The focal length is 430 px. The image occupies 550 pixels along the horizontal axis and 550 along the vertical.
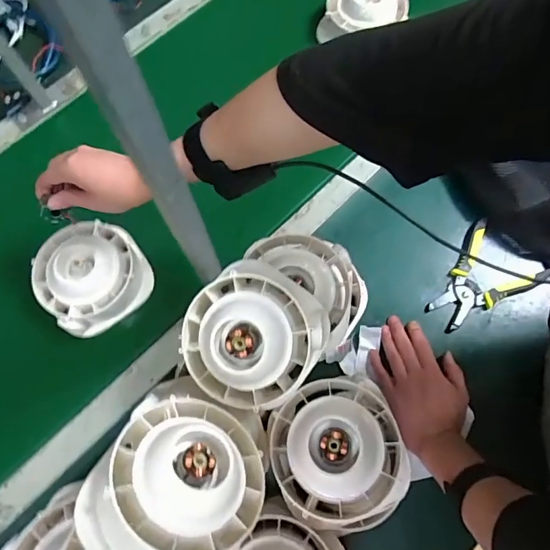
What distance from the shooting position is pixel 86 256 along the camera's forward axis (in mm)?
561

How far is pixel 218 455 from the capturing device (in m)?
0.37

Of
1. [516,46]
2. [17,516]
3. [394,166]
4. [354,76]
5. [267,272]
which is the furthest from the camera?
[17,516]

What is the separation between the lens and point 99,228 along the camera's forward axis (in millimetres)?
581

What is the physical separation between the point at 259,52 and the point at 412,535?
866 millimetres

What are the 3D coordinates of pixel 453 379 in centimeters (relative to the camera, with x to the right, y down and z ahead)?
(22.0, 12.8, 53.3)

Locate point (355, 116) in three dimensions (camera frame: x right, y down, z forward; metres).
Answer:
(0.064, -0.126, 0.339)

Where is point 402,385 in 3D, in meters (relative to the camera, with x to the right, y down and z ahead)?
(0.153, 0.132, 0.521)

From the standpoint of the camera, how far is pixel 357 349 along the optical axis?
0.55 m

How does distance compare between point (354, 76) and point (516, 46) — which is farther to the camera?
point (354, 76)

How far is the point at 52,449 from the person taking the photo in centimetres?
53.8

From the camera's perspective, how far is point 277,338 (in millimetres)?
410

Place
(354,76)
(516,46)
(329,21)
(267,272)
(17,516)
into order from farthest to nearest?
(329,21)
(17,516)
(267,272)
(354,76)
(516,46)

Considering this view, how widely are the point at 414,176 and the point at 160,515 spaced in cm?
34.6

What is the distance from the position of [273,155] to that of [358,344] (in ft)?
0.92

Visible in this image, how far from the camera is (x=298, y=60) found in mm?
339

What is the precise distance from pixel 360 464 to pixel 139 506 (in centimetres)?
20.4

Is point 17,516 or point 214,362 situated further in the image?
point 17,516

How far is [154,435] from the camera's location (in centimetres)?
36.5

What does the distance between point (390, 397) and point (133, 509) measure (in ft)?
1.02

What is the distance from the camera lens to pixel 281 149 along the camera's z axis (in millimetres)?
390

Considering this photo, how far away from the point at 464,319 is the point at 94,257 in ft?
1.60

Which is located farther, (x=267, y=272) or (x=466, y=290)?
(x=466, y=290)
